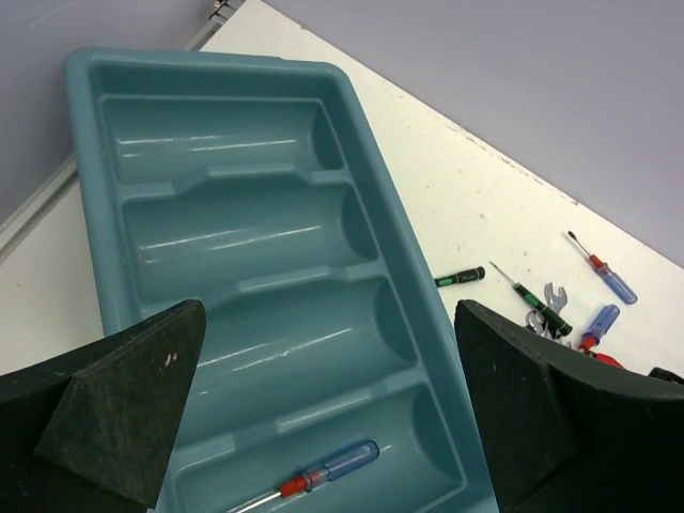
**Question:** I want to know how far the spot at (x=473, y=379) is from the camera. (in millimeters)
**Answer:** Around 130 mm

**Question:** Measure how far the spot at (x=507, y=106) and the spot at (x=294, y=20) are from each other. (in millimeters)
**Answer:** Around 360 mm

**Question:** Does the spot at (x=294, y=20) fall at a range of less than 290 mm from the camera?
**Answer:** No

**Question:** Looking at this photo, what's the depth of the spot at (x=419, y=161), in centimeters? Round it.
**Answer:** Around 63 cm

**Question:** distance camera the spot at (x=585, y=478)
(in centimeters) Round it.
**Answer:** Around 7 cm

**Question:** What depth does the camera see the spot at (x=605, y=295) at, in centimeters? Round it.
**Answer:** Around 67 cm

